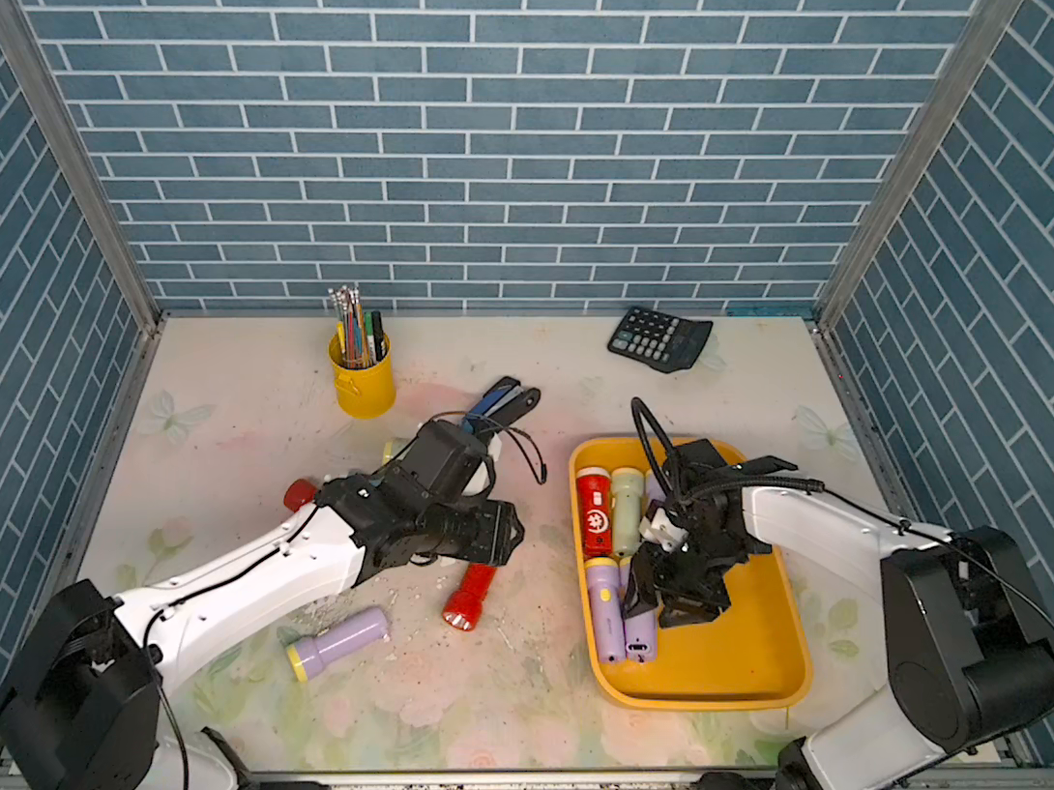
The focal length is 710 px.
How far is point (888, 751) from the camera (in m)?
0.551
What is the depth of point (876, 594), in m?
0.499
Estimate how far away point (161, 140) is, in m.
1.026
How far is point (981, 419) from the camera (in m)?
0.909
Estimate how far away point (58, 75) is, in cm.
95.1
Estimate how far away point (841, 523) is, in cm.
56.7
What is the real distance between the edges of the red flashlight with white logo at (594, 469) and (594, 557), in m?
0.124
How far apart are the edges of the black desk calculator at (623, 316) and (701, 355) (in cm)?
14.5
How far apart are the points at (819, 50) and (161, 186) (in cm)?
95.1
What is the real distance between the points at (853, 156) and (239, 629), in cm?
104.8
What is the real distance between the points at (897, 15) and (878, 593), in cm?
77.4
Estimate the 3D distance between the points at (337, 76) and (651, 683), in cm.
86.6
